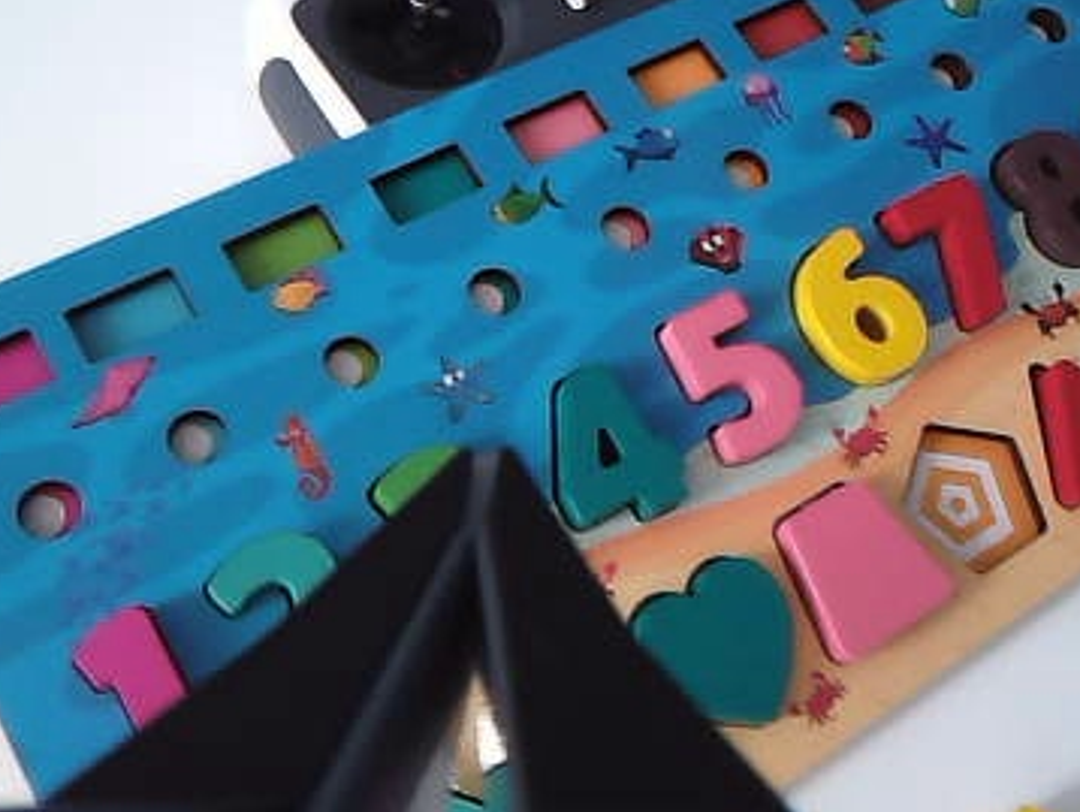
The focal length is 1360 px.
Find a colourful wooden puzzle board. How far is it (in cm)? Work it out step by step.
Pixel: (460, 270)
Edges: (580, 44), (864, 723)
Span in pixels = sqrt((864 - 580)^2 + (723 - 44)^2) = 736 px
True span: about 18.4 cm
Depth = focal length * true span / span in pixels = 1360 * 18.4 / 736 = 34.0 cm
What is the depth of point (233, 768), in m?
0.069
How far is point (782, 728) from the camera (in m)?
0.299
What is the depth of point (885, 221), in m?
0.356
